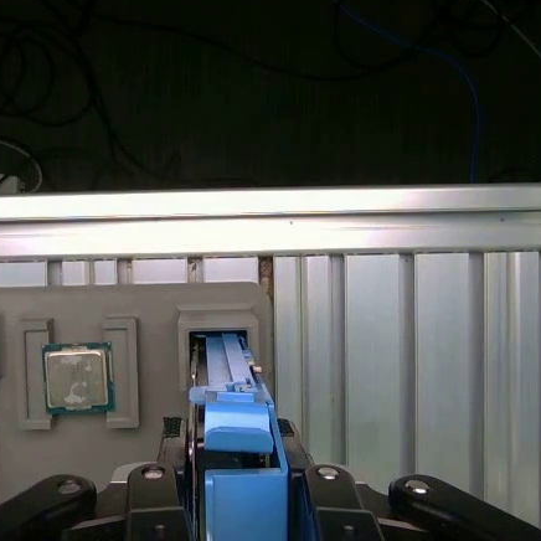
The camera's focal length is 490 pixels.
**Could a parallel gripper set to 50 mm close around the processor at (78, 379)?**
Yes

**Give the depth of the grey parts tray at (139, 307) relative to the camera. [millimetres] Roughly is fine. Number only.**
270

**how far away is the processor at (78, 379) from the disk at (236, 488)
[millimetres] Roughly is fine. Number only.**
163

